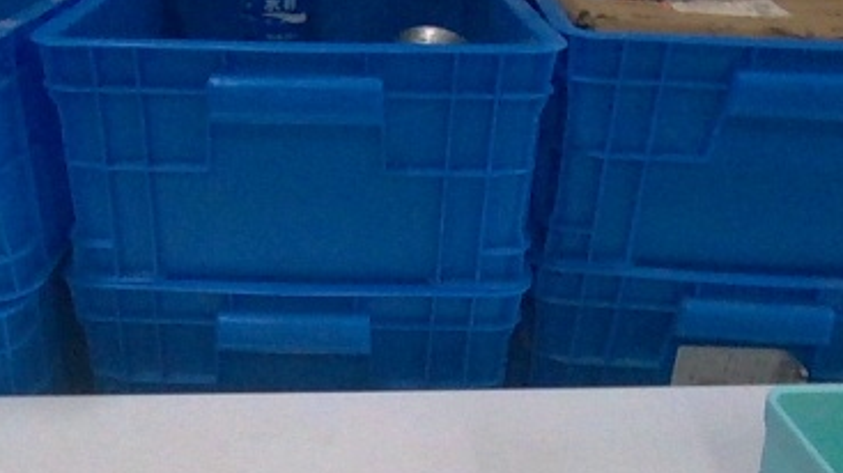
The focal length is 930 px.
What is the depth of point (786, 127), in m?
0.594
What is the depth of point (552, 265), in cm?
65.0
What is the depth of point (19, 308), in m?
0.582
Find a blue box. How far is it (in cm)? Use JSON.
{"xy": [352, 154], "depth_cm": 57.1}
